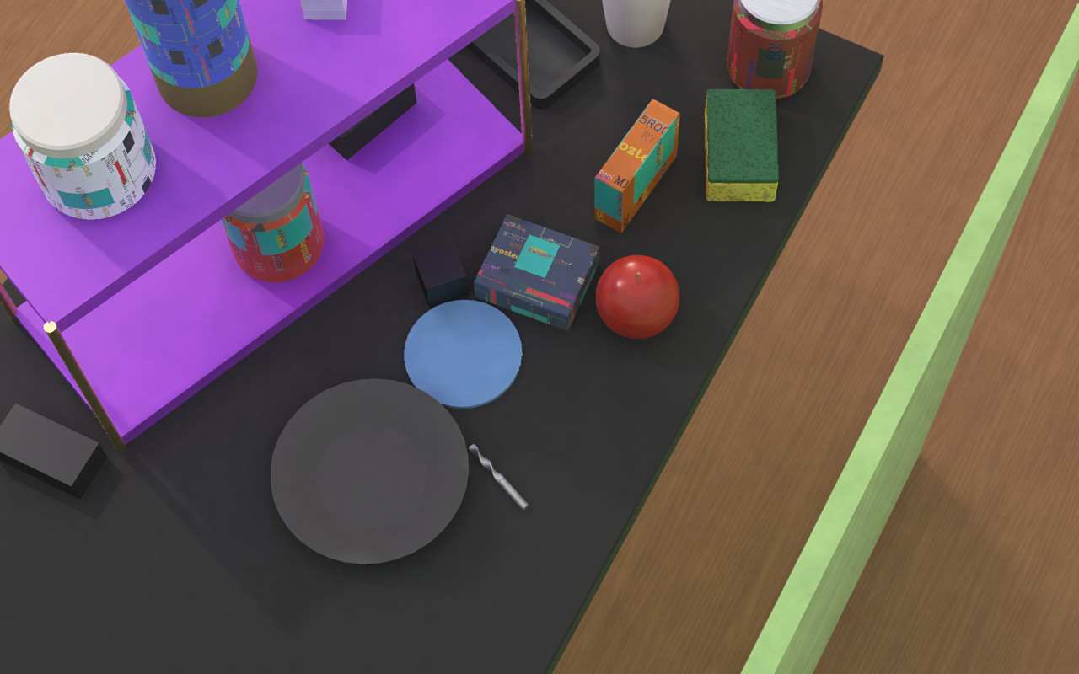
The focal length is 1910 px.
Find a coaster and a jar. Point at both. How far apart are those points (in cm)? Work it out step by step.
Coaster: pixel (463, 354), depth ≈ 157.1 cm
Jar: pixel (82, 136), depth ≈ 129.4 cm
Gap across the image ≈ 28.9 cm
Depth gap = 157.1 - 129.4 = 27.7 cm
Straight-line distance = √(gap across the image² + depth gap²) = √(28.9² + 27.7²) = 40.0 cm
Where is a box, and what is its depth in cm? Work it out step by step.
Position in the image: (537, 272)
Edges: (487, 253), (586, 289)
Apparent size = √((586 - 487)² + (289 - 253)²) = 105 px
True size ≈ 8.7 cm
Depth = focal length × true size / apparent size = 1910 × 8.7 / 105 = 158.3 cm
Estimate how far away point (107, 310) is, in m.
1.583
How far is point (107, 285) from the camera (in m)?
1.356
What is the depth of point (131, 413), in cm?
154.2
